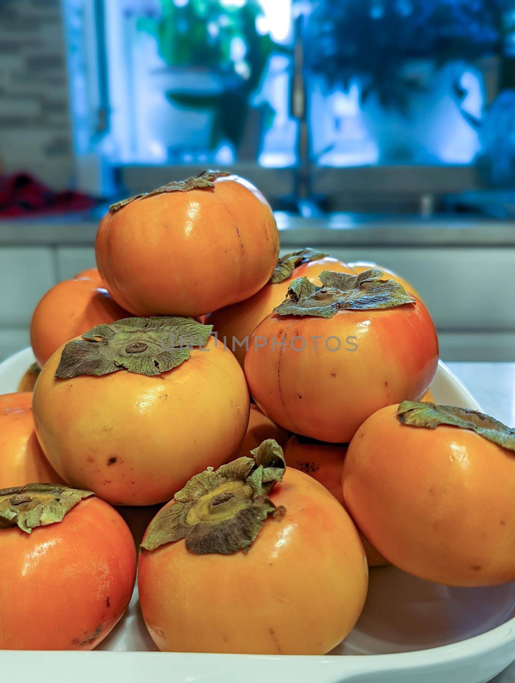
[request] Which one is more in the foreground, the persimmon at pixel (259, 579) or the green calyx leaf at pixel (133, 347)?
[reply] persimmon
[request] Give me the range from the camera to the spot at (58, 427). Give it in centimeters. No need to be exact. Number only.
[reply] 34
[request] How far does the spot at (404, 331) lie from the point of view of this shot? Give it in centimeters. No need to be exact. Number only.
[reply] 35
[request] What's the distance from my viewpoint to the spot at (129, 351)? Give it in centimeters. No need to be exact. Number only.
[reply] 35
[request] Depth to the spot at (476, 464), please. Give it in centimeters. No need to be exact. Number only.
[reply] 31
